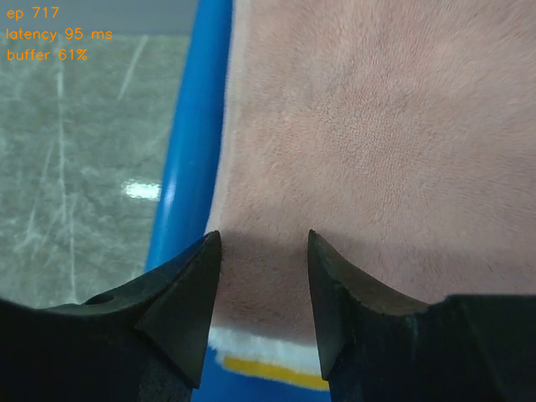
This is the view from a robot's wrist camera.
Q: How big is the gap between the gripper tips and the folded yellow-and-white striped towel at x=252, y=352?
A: I'd put it at 2.6 in.
